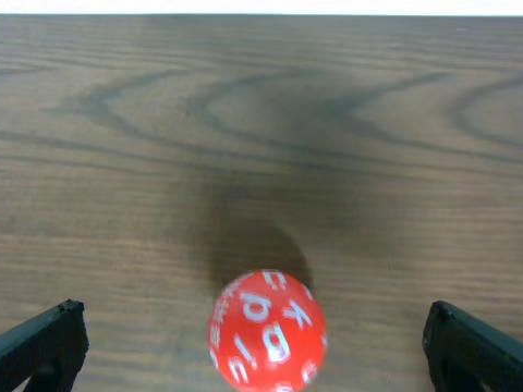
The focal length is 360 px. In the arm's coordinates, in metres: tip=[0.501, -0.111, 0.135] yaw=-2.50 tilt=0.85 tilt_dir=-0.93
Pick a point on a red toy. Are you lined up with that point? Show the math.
Red toy: pixel (267, 333)
Spot straight below the gripper: (248, 330)
Gap right in the image ≈ 0.009 m
Gap up in the image ≈ -0.002 m
Image right, in the arm's axes = (cos(yaw), sin(yaw)) = (cos(-2.50), sin(-2.50)) = (-0.801, -0.598)
Image up, in the arm's axes = (-sin(yaw), cos(yaw)) = (0.598, -0.801)
Move = gap right × image right + gap up × image up = 0.009 × (-0.801, -0.598) + (-0.002) × (0.598, -0.801) = (-0.008, -0.004) m
New position = tip + move = (0.501, -0.111) + (-0.008, -0.004) = (0.493, -0.115) m
Distance to move = √((-0.008)² + (-0.004)²) = 0.009 m
Lined up (within 0.02 m)? 0.009 < 0.02, so yes
